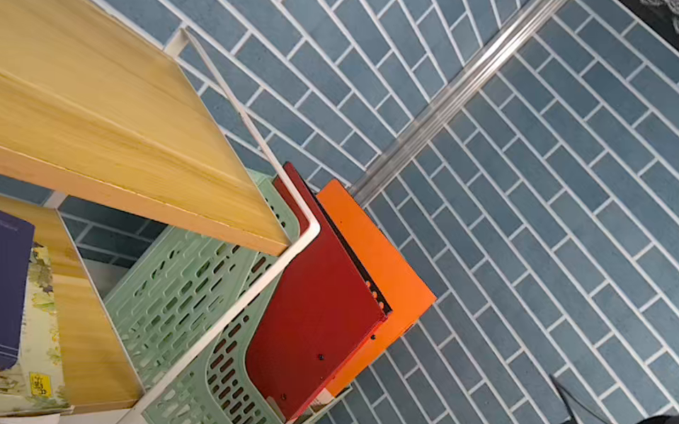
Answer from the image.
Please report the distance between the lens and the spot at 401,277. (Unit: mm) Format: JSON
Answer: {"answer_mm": 719}
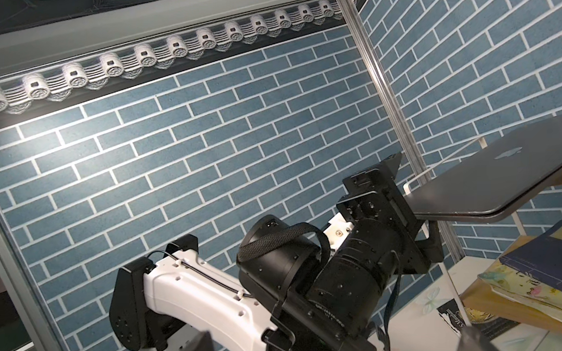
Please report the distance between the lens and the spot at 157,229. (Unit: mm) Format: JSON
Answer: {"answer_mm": 767}
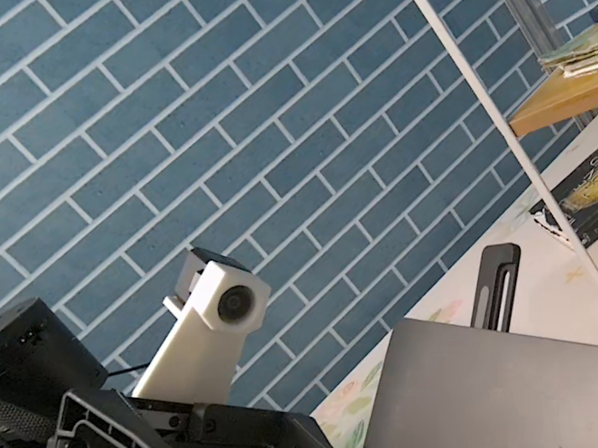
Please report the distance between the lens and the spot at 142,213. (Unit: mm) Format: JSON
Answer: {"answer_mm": 786}
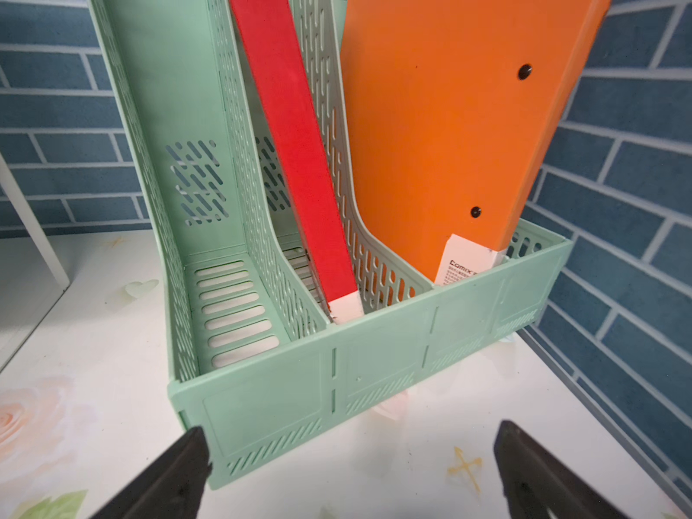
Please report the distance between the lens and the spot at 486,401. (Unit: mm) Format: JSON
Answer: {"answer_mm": 234}
